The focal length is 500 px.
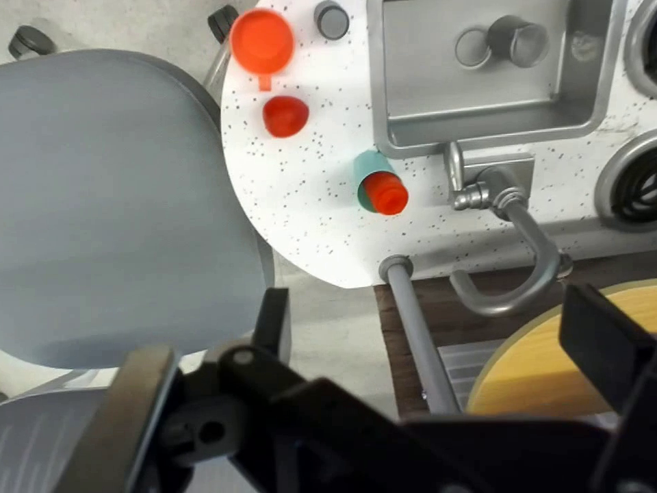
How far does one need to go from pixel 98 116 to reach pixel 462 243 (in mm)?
460

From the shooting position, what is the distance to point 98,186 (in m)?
0.643

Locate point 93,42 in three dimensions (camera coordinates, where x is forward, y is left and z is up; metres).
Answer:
(0.957, 0.441, 0.383)

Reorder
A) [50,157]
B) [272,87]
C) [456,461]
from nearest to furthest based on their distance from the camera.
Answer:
1. [456,461]
2. [272,87]
3. [50,157]

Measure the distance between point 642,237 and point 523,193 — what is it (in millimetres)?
238

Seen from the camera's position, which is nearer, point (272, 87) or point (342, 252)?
point (272, 87)

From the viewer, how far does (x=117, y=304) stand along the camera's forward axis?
731 millimetres

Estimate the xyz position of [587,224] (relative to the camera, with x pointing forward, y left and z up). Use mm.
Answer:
(604, -316, 26)

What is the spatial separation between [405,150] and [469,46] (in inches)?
5.57

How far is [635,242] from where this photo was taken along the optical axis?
2.049 feet

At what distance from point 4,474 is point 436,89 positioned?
0.690 m

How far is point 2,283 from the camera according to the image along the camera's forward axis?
2.306 ft

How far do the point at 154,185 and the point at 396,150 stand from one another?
314mm

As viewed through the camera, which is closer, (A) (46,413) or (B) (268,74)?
(B) (268,74)

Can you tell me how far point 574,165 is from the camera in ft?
1.840

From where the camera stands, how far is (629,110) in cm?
53.1

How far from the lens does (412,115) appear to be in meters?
0.587

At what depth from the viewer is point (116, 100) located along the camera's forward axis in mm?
593

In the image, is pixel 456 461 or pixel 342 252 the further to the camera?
pixel 342 252

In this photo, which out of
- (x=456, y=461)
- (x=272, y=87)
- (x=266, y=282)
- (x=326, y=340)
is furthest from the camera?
(x=326, y=340)

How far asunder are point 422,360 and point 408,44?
33.9 centimetres

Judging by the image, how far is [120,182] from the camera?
0.641 m

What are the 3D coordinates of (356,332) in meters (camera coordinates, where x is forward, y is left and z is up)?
(1.393, -0.079, -0.239)
